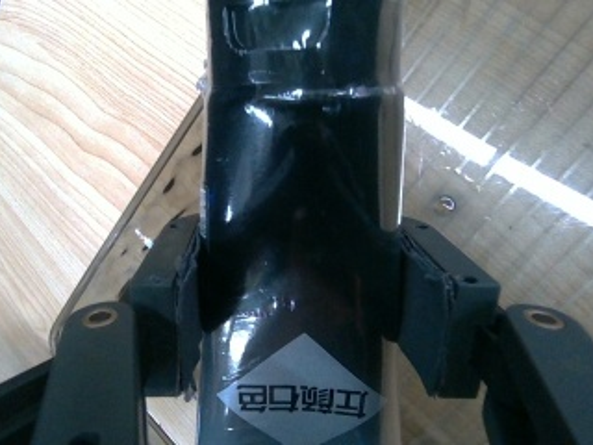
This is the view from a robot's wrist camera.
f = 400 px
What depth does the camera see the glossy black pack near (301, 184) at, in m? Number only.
0.077
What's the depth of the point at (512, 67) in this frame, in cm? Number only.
16.3
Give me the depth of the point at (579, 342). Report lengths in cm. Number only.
6.5
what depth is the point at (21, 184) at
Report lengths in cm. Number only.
25.2
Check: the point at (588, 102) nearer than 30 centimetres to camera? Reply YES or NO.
YES.
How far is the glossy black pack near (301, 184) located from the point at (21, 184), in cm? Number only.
25.5
